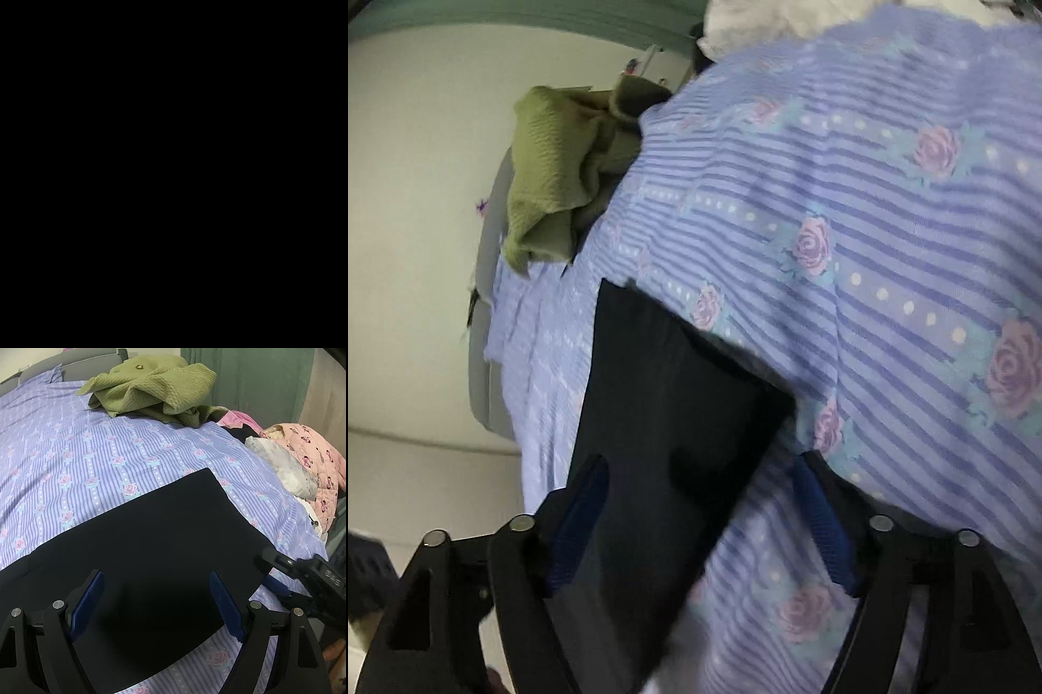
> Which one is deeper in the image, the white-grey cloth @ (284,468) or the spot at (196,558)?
The white-grey cloth @ (284,468).
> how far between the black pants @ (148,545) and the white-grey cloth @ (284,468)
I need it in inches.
Approximately 16.7 inches.
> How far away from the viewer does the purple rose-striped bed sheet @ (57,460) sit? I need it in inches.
Approximately 10.5 inches.
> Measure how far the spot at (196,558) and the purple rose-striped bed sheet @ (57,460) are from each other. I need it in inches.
Approximately 12.9 inches.
